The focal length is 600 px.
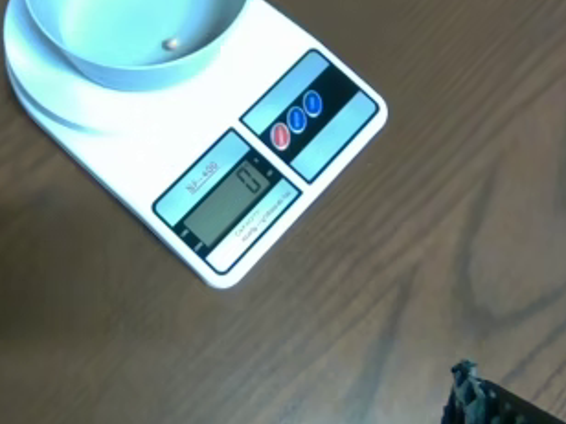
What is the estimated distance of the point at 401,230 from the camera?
0.364 m

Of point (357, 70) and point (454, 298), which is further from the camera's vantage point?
point (357, 70)

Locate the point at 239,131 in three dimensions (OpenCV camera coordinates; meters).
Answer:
(-0.026, -0.046, 0.344)

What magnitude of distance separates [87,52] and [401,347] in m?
0.237

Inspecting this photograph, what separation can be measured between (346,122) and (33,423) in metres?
0.242

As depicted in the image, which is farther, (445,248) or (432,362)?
(445,248)

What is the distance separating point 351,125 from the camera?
36.3 centimetres

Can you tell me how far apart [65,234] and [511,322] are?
253 millimetres

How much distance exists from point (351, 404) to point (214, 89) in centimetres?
19.0

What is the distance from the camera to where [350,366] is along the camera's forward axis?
334 millimetres

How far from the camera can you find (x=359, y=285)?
0.349 meters

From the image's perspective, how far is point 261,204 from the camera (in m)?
0.338

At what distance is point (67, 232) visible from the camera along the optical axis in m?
0.330

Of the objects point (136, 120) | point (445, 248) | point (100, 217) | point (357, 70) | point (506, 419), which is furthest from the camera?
point (357, 70)

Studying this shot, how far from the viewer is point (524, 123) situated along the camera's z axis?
1.311ft

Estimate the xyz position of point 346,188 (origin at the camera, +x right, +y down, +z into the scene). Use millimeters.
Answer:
(35, -14, 366)

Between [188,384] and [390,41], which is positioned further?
[390,41]

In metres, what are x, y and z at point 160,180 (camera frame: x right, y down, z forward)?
(-0.068, -0.017, 0.326)

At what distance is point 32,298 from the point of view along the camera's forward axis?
315 millimetres

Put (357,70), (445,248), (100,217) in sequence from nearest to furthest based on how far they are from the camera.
(100,217) → (445,248) → (357,70)

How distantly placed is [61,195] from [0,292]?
6.6cm

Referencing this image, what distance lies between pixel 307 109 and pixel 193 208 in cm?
9.1

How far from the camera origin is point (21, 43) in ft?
0.985
